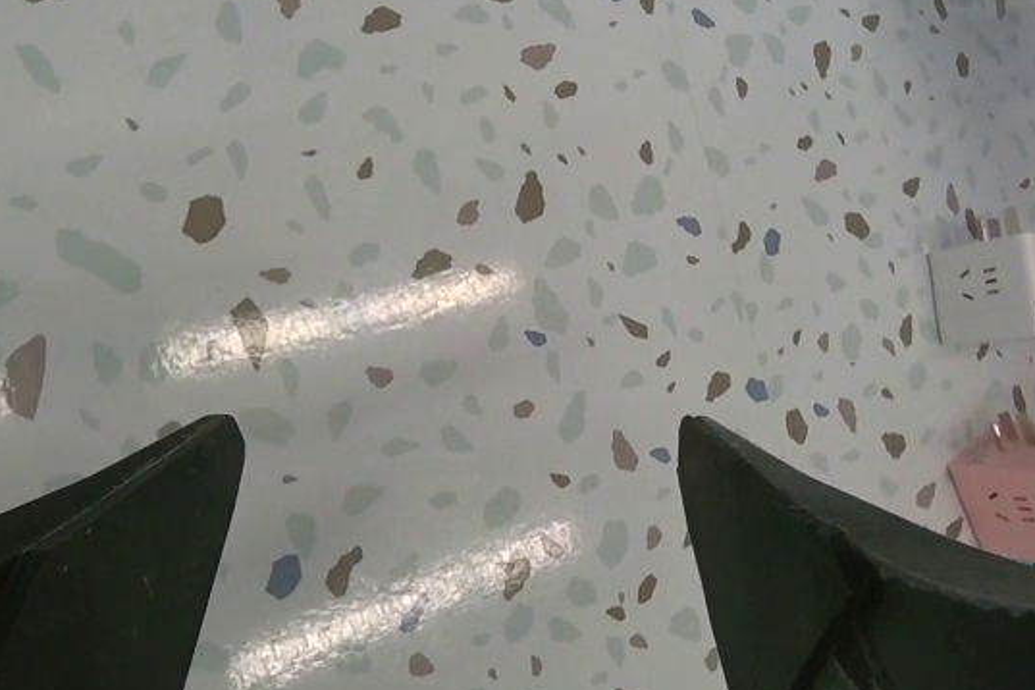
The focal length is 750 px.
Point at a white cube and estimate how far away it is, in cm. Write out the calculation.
Position in the image: (1012, 286)
Edges: (1009, 236), (1014, 340)
Apparent size = sqrt((1014 - 1009)**2 + (340 - 236)**2) = 104 px
True size ~ 5.8 cm
Distance from the camera = focal length * true size / apparent size = 750 * 5.8 / 104 = 41.8 cm
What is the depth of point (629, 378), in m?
0.352
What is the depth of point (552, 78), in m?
0.356
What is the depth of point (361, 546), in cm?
28.7
